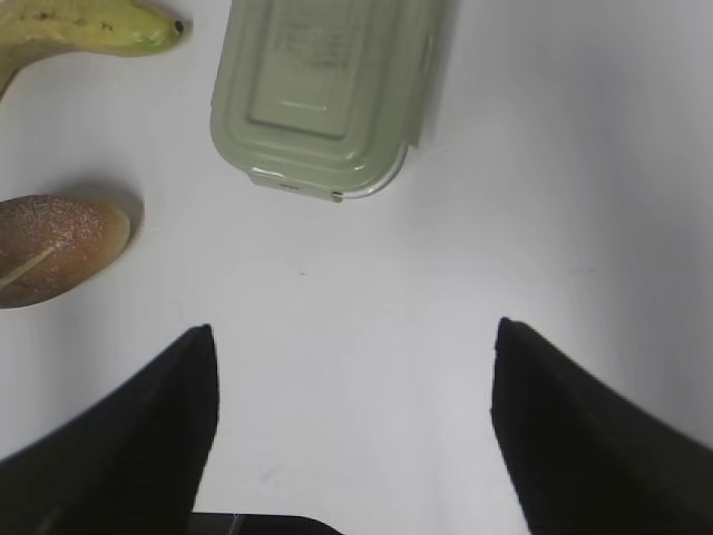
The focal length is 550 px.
The left/right displacement of the bread at (58,240) relative to the tool tip is 16 centimeters left.
Centering the tool tip on the banana at (38,28) calls for a sideways translation of 19 centimeters left.
Along the tool axis, the banana at (38,28) sits beyond the tool tip by 26 centimeters.
